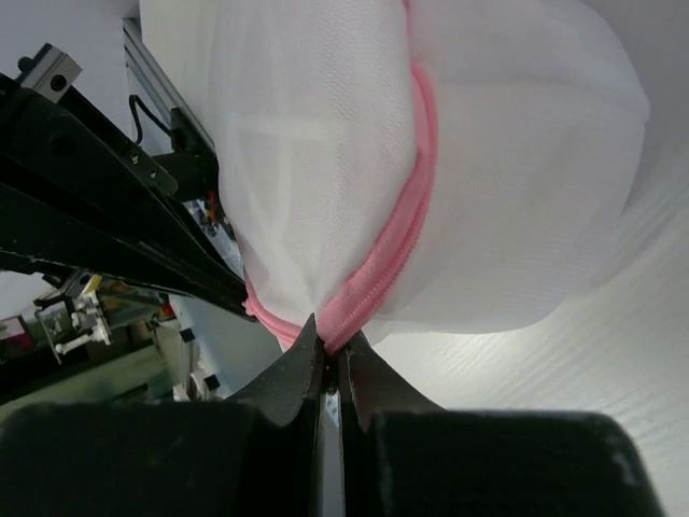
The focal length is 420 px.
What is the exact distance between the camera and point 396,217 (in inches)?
4.52

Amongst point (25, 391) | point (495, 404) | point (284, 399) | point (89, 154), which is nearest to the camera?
point (284, 399)

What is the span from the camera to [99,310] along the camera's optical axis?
10.189 ft

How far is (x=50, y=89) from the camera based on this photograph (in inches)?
5.83

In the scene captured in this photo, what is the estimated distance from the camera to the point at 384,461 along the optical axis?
3.3cm

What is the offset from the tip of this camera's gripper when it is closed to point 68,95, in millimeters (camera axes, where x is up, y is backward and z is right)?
(86, -15, -105)

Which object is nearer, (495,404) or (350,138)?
(350,138)

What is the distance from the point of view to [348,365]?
0.095 meters

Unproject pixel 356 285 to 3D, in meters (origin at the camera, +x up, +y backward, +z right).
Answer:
(-0.007, -0.117, 0.003)

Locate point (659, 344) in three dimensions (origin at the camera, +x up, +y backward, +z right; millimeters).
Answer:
(-36, -181, 137)

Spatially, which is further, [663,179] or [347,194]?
[663,179]

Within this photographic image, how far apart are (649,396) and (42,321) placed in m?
3.737

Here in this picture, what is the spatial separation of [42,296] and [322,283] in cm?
353.9

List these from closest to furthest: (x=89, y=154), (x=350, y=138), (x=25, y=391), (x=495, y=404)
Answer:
(x=350, y=138), (x=89, y=154), (x=495, y=404), (x=25, y=391)

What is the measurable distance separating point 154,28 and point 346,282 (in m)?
0.586

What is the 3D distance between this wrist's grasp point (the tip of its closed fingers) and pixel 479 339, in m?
0.150

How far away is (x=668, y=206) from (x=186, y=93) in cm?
52.4

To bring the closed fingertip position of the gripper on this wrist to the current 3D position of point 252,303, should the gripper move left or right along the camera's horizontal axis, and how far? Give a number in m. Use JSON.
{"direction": "left", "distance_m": 0.037}

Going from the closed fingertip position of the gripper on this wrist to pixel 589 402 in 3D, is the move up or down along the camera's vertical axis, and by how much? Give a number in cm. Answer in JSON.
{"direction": "down", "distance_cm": 5.3}

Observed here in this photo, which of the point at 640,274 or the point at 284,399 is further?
the point at 640,274

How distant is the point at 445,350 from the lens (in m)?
0.295

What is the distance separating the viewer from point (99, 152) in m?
0.150

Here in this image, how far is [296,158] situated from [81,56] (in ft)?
2.310

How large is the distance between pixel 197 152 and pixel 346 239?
468 millimetres

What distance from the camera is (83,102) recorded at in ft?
0.569

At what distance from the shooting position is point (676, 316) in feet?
0.567

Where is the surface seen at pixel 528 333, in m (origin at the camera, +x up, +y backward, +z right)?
(-0.040, -0.235, 0.103)
